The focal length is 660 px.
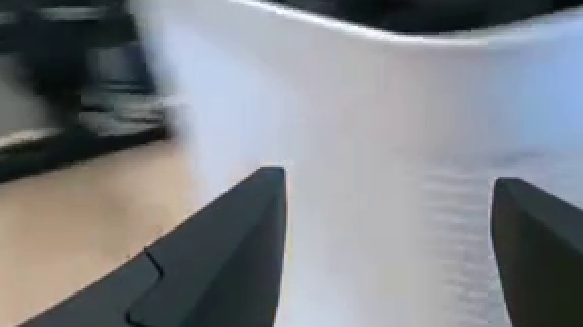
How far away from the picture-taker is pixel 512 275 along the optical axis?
0.314 feet

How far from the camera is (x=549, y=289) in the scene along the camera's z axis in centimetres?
8.4

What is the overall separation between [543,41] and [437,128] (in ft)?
0.09

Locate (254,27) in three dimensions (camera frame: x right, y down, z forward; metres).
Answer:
(-0.011, -0.041, 0.196)

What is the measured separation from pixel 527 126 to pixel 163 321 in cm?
8.9

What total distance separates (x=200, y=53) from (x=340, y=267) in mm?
106

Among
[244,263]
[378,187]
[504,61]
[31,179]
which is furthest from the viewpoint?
[31,179]

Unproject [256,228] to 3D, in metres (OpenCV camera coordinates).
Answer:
(-0.004, 0.008, 0.088)

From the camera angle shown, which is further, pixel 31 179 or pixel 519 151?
pixel 31 179

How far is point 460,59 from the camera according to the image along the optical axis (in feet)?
0.40

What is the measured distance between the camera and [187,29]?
266mm

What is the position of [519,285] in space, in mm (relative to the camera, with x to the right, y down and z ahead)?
(32, 17, 93)

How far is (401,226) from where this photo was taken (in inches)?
6.38

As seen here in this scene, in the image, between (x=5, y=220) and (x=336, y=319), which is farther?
(x=5, y=220)

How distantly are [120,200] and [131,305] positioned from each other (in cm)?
58.0

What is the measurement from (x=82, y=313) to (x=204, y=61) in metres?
0.21

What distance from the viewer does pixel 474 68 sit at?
121mm

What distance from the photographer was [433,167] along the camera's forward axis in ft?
0.46

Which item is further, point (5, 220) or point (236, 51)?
point (5, 220)

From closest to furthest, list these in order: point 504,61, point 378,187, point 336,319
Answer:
point 504,61 → point 378,187 → point 336,319

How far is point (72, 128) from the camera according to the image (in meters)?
0.74

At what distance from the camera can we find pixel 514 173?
0.13 metres
